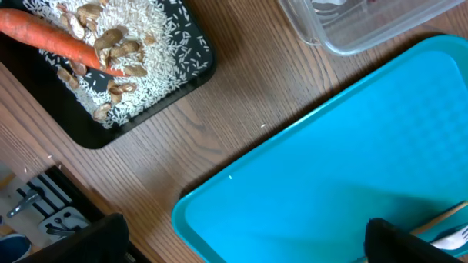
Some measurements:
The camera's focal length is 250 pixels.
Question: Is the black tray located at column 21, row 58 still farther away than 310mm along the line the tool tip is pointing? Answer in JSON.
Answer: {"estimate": false}

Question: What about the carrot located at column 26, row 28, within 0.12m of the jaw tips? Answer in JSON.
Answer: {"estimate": false}

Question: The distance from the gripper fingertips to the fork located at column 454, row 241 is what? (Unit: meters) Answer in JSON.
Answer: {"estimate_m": 0.404}

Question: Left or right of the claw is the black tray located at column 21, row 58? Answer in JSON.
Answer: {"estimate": "left"}

